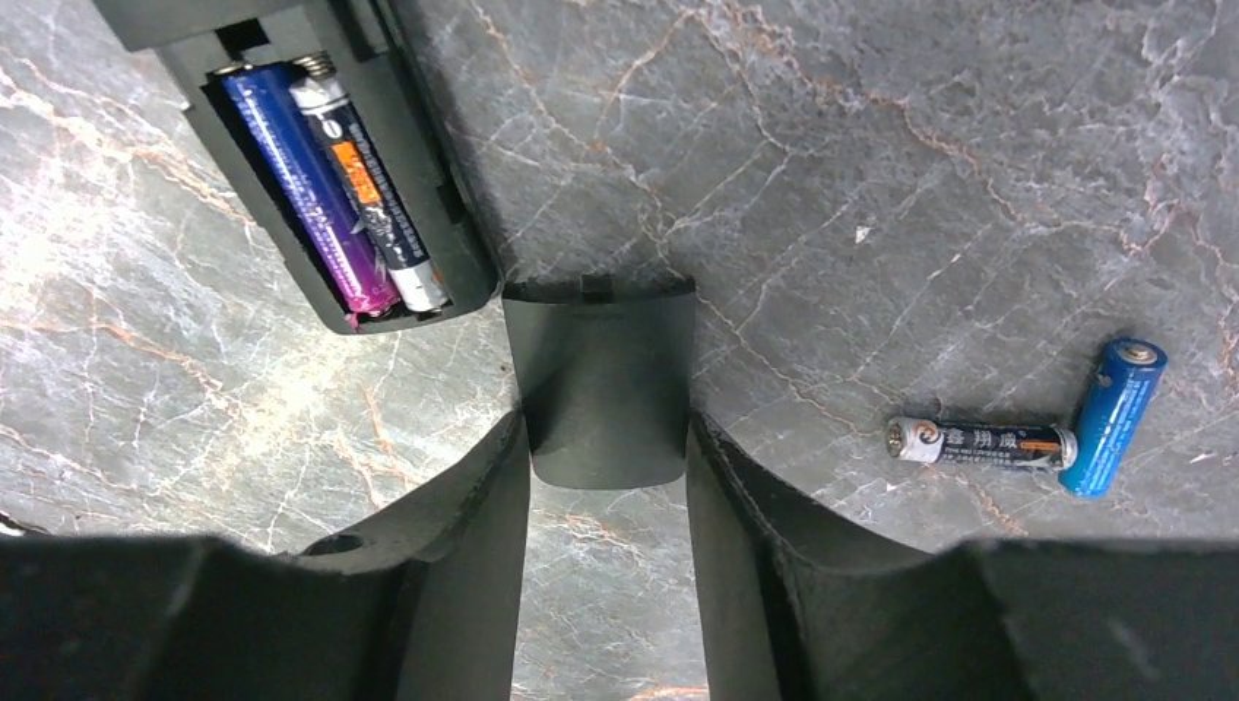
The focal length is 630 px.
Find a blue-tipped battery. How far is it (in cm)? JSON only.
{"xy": [256, 86], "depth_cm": 9.3}
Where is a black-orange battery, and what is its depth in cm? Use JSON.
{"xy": [320, 95], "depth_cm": 9.2}
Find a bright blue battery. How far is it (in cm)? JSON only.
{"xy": [1133, 361], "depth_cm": 12.9}
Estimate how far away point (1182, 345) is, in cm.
13.5
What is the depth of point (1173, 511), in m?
0.17
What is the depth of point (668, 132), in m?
0.11
